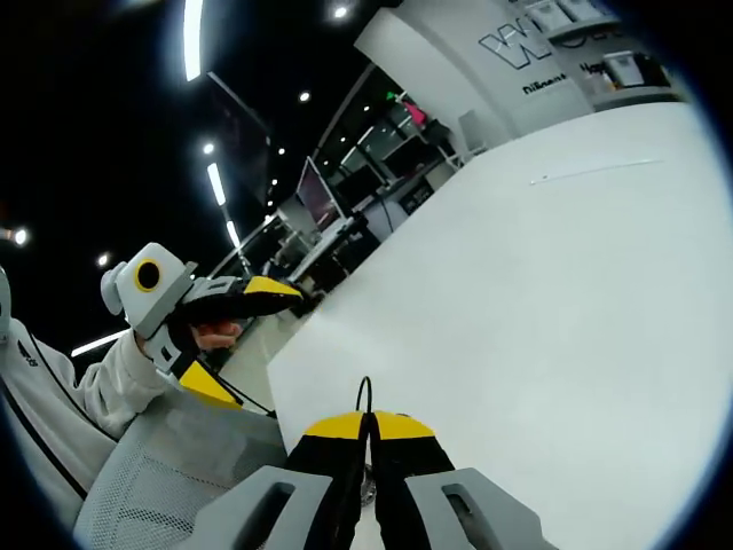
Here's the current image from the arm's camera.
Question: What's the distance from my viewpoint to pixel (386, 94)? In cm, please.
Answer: The camera is 266.1 centimeters from pixel (386, 94).

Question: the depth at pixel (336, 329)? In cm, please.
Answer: 43.9 centimeters.

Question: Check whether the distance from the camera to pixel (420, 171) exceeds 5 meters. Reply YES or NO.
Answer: NO.

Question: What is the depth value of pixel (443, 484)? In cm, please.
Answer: About 4.6 centimeters from the camera.

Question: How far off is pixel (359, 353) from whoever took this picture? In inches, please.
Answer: 12.7 inches.

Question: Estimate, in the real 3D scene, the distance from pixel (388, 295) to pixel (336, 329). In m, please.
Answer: roughly 0.118 meters

